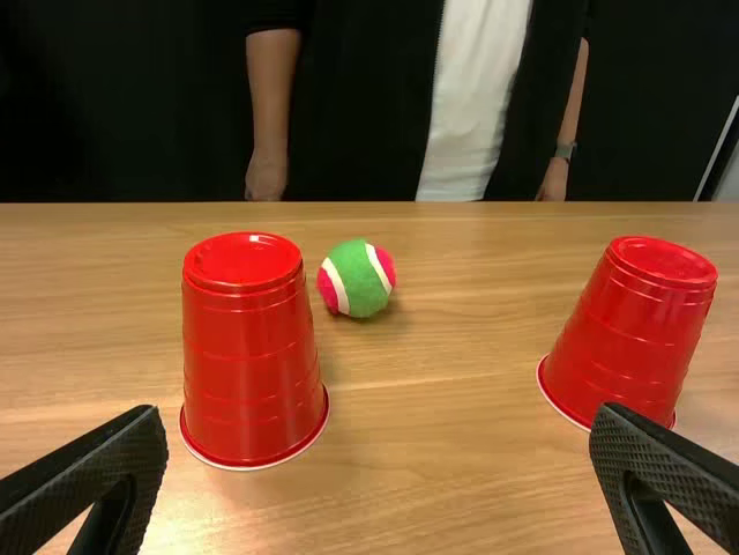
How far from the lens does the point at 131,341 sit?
0.343 m

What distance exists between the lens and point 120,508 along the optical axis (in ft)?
0.220

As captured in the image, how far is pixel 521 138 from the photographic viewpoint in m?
0.680

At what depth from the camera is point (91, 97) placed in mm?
576

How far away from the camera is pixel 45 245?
460mm

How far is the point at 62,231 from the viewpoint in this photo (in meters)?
0.487

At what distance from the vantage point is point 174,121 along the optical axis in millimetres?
617

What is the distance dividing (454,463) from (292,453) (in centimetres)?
9.7

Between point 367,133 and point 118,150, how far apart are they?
0.343 meters

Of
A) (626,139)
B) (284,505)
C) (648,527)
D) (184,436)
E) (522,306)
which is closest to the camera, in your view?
(648,527)

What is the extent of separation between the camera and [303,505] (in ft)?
0.790

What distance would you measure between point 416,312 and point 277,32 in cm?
40.8

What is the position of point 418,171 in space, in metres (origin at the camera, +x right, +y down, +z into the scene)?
(0.067, -0.153, 0.668)

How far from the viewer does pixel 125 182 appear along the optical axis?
0.635 meters

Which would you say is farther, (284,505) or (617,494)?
(284,505)

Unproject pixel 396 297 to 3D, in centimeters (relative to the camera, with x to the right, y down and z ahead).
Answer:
(2.2, 2.1, 42.5)

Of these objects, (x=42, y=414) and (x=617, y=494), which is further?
(x=42, y=414)

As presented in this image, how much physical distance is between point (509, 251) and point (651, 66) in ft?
2.318

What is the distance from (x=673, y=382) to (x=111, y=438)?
317mm

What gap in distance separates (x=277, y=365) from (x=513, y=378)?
185 mm

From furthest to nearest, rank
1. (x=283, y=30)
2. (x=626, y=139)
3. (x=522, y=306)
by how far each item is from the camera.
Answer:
1. (x=626, y=139)
2. (x=283, y=30)
3. (x=522, y=306)

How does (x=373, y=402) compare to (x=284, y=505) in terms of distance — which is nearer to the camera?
(x=284, y=505)

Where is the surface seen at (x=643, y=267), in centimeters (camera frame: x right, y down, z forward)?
(16.2, -0.5, 26.8)
